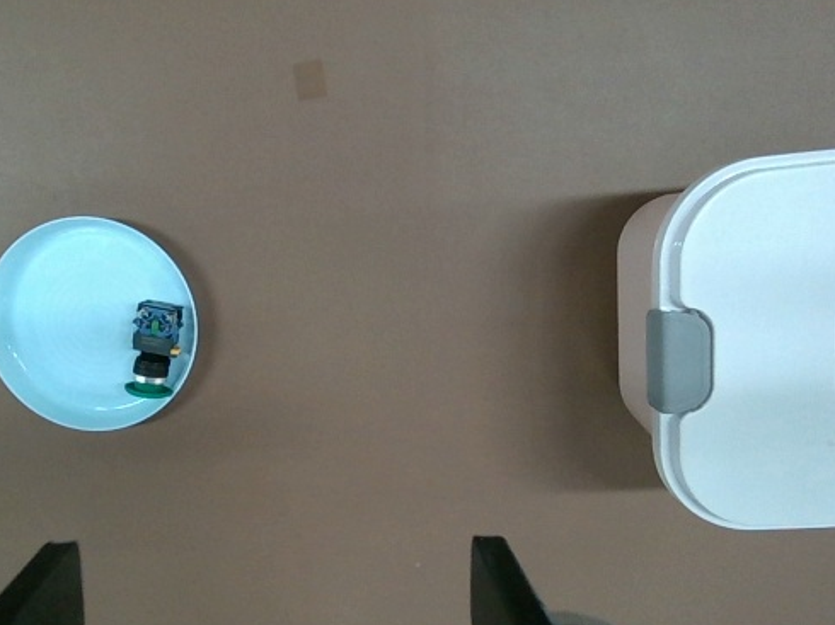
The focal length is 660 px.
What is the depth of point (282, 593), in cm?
60.5
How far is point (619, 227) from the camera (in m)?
0.539
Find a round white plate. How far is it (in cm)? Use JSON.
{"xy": [69, 285], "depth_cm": 56.8}
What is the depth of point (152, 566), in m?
0.608
